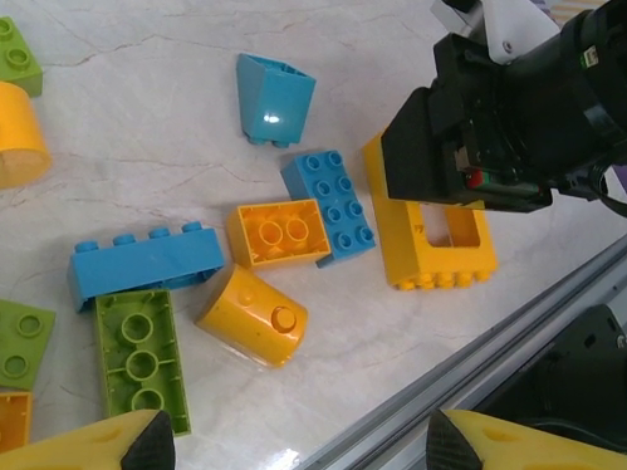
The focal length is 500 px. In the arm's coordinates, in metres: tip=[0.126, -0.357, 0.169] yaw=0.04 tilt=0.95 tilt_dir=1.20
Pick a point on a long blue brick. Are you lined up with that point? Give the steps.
Long blue brick: pixel (147, 268)
Going straight down, the gripper lands at: (132, 445)
Gap right in the picture ≈ -0.009 m (as if seen from straight overhead; perspective puts the point's pixel right of the landing spot)
Gap up in the picture ≈ 0.070 m
Picture right, in the arm's axes = (cos(yaw), sin(yaw)) = (cos(0.04), sin(0.04)) = (0.999, 0.040)
Picture up, in the arm's axes = (-sin(yaw), cos(yaw)) = (-0.040, 0.999)
Move = gap right × picture right + gap up × picture up = -0.009 × (0.999, 0.040) + 0.070 × (-0.040, 0.999) = (-0.012, 0.070) m
Goal = tip + move = (0.126, -0.357) + (-0.012, 0.070) = (0.114, -0.287) m
Distance to move = √((-0.012)² + 0.070²) = 0.071 m
Lined up (within 0.02 m)? 0.071 ≥ 0.02, so no
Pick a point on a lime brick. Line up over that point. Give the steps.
Lime brick: pixel (141, 356)
Going straight down, the gripper lands at: (132, 445)
Gap right in the picture ≈ -0.005 m
Gap up in the picture ≈ 0.036 m
Picture right, in the arm's axes = (cos(yaw), sin(yaw)) = (cos(0.04), sin(0.04)) = (0.999, 0.040)
Picture up, in the arm's axes = (-sin(yaw), cos(yaw)) = (-0.040, 0.999)
Move = gap right × picture right + gap up × picture up = -0.005 × (0.999, 0.040) + 0.036 × (-0.040, 0.999) = (-0.006, 0.036) m
Goal = tip + move = (0.126, -0.357) + (-0.006, 0.036) = (0.120, -0.321) m
Distance to move = √((-0.006)² + 0.036²) = 0.036 m
Lined up already (within 0.02 m)? 0.036 ≥ 0.02, so no
